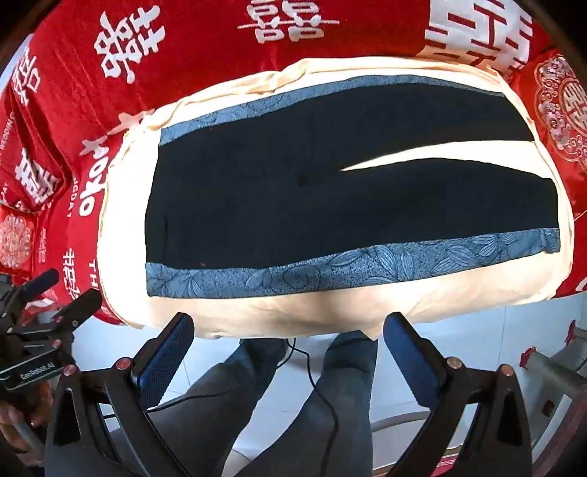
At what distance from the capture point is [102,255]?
0.422 metres

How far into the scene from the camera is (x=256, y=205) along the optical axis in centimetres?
33.0

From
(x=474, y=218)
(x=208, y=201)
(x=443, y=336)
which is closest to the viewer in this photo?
(x=474, y=218)

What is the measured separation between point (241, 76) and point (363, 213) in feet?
1.329

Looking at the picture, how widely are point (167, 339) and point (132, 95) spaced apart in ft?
1.948

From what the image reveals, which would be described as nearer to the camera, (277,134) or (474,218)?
(474,218)

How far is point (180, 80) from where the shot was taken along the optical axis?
1.181 feet

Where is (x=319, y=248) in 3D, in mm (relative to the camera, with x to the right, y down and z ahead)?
(41, -1, 301)

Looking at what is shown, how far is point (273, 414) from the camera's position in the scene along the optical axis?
0.844 metres

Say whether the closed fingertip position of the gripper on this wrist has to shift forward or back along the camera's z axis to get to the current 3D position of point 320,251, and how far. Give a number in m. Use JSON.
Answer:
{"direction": "forward", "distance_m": 0.171}

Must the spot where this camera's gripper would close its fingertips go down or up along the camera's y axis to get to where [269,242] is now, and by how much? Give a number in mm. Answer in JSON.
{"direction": "up", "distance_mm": 46}

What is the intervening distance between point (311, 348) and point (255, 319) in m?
0.567

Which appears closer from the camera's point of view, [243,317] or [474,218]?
[474,218]

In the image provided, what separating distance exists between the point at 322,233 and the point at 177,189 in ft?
0.903

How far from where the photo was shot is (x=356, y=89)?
0.322 m

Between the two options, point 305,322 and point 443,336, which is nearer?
point 305,322

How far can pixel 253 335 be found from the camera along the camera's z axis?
0.396 metres

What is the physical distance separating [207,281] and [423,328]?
2.711 feet

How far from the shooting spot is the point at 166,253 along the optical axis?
1.175 ft

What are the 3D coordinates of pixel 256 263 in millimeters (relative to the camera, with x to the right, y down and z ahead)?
(-45, 20, 317)

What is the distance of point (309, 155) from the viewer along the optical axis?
0.327 m

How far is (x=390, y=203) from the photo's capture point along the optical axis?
28.4 cm

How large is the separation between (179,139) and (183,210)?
0.568 ft

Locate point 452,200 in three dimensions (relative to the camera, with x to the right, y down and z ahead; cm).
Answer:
(23.9, -7.1, 25.7)

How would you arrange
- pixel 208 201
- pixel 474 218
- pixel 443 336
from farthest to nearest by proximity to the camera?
pixel 443 336 → pixel 208 201 → pixel 474 218

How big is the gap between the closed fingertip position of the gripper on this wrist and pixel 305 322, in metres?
0.239

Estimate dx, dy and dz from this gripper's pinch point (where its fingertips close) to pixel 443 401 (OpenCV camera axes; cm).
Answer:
(5.0, 1.3, -8.2)
